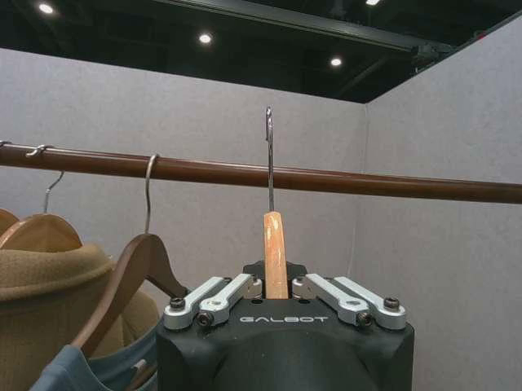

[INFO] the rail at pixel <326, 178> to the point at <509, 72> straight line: 1.4 m
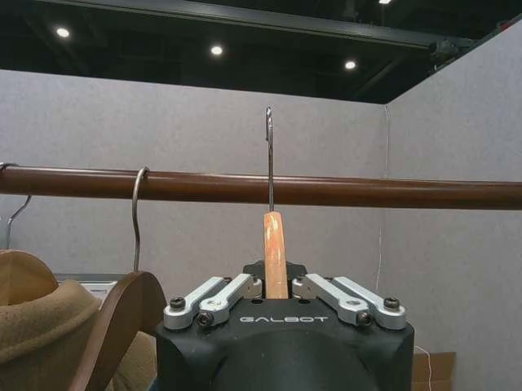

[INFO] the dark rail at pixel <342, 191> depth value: 0.3 m
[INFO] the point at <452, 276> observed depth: 1.5 m
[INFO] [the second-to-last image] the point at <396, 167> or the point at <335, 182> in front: the point at <335, 182>
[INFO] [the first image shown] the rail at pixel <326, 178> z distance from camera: 0.4 m
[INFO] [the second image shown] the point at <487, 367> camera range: 1.3 m
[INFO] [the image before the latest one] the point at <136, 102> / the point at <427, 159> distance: 1.8 m
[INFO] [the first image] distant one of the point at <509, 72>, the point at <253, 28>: the point at <253, 28>
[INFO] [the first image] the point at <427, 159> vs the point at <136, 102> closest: the point at <427, 159>
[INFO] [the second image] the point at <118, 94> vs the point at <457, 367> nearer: the point at <457, 367>
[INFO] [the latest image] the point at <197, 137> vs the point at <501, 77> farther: the point at <197, 137>
